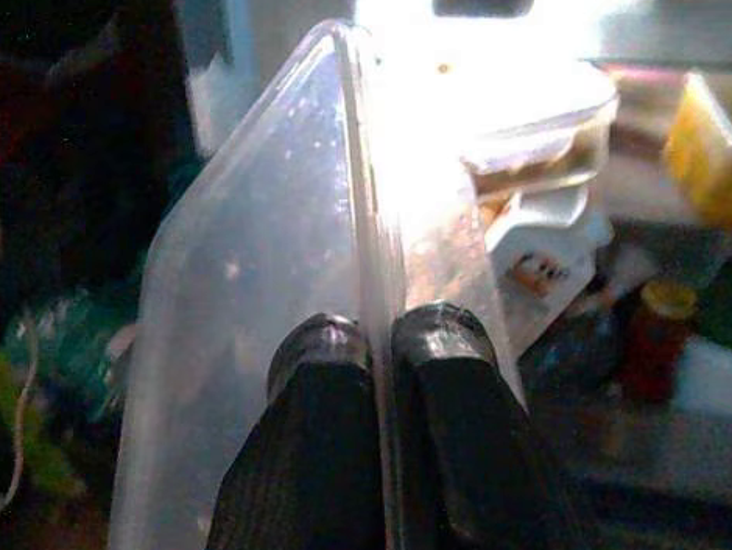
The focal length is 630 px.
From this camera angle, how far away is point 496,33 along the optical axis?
40.8 cm

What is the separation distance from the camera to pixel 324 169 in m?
0.151

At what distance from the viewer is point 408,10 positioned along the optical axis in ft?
1.313

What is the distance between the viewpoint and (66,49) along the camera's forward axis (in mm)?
633

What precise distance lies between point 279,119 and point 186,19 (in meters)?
0.133

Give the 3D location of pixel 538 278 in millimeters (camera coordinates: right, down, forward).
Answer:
(118, 2, 439)

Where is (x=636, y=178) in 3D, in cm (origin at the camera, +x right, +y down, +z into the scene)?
(19.5, -7.0, 46.6)

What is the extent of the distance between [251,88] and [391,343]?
0.213 m

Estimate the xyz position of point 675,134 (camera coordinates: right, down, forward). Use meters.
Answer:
(0.217, -0.098, 0.455)

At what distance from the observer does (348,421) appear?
0.219 ft

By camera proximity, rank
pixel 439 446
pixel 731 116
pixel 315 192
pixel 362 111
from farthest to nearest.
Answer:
1. pixel 731 116
2. pixel 315 192
3. pixel 362 111
4. pixel 439 446

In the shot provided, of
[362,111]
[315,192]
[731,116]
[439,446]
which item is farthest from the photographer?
[731,116]

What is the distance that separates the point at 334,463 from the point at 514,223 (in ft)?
1.263

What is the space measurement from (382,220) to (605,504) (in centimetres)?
50.0

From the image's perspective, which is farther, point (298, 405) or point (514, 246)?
point (514, 246)

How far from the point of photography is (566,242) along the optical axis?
0.422 m

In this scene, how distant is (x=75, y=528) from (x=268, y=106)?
0.939 m

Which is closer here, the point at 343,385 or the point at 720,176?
the point at 343,385

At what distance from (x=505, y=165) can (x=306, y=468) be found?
39.3 cm

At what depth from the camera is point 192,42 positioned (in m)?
0.268

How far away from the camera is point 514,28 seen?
40.8cm

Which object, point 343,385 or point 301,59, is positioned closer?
point 343,385

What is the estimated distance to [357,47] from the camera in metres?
0.135
